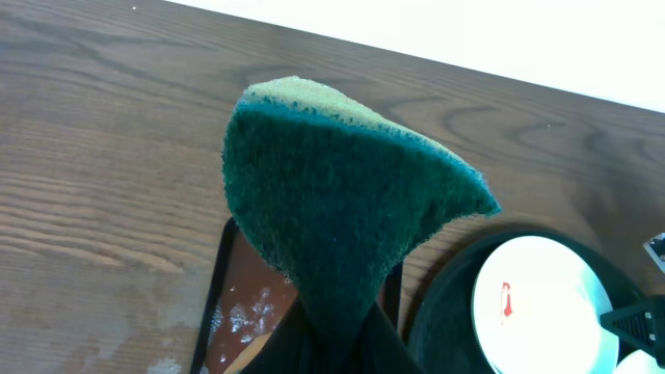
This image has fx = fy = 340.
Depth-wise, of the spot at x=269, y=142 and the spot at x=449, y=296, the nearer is the spot at x=269, y=142.
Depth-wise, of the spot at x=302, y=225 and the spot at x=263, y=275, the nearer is the spot at x=302, y=225.
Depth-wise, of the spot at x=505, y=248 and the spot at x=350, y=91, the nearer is the spot at x=505, y=248.
